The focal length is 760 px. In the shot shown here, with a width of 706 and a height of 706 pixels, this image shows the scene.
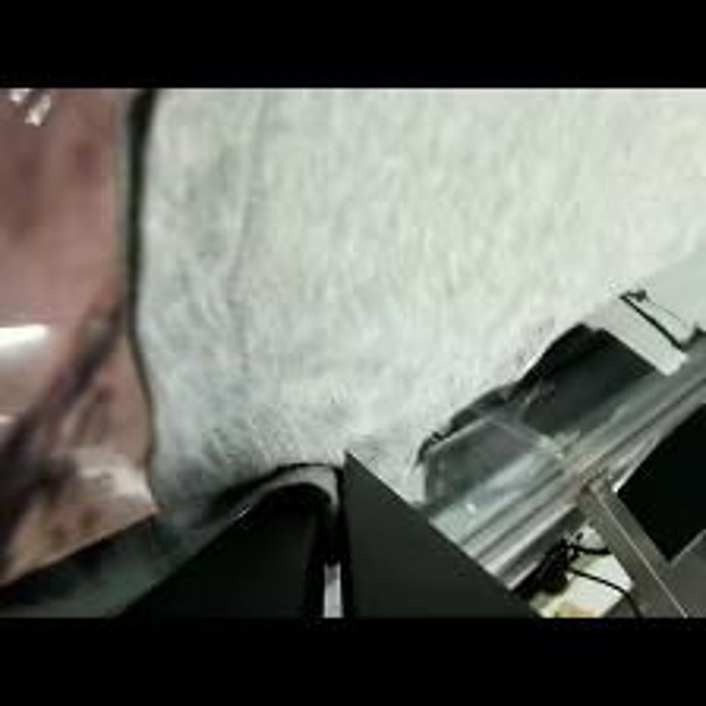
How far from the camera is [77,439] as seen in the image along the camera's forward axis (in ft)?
0.500

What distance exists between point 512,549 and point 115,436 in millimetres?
356

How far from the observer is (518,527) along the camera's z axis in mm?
471

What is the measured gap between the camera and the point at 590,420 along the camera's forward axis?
44.2 cm

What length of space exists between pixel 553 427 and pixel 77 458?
0.299 meters

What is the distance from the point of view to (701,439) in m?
0.615

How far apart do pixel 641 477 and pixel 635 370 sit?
0.706 ft

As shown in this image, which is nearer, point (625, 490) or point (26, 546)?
point (26, 546)

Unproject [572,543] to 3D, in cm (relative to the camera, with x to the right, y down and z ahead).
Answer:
(21.7, 15.9, 67.4)

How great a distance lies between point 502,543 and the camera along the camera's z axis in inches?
18.14

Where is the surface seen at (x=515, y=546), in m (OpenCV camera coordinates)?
(0.115, 0.112, 0.465)

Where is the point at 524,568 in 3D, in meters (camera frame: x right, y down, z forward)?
(0.162, 0.168, 0.626)

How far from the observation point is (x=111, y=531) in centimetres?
18.5

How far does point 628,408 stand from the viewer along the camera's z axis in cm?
49.2

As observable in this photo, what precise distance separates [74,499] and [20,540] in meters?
0.014

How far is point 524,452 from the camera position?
38.7cm

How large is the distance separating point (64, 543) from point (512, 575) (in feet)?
1.669

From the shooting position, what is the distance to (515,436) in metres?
0.373

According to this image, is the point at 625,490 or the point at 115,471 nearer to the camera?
the point at 115,471

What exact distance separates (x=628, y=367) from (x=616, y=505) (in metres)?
0.115
